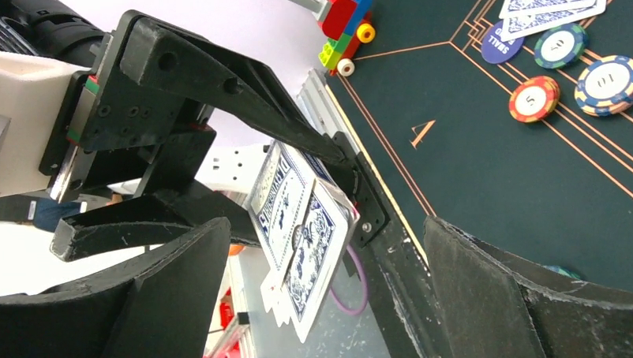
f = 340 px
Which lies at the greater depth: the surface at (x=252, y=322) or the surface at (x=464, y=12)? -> Ranking the surface at (x=252, y=322) and the surface at (x=464, y=12) by depth, the farther comes out as the surface at (x=252, y=322).
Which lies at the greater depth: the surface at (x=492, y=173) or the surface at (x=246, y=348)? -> Ranking the surface at (x=492, y=173) and the surface at (x=246, y=348) by depth, the farther comes out as the surface at (x=246, y=348).
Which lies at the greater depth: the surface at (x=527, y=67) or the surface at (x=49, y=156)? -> Ranking the surface at (x=527, y=67) and the surface at (x=49, y=156) by depth, the farther comes out as the surface at (x=527, y=67).
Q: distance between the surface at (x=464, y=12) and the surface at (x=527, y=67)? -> The distance separating the surface at (x=464, y=12) and the surface at (x=527, y=67) is roughly 0.121 meters.
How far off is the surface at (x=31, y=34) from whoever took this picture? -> The distance from the camera to the surface at (x=31, y=34) is 0.173 meters.
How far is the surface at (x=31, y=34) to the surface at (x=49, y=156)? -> The distance separating the surface at (x=31, y=34) and the surface at (x=49, y=156) is roughly 0.074 meters.
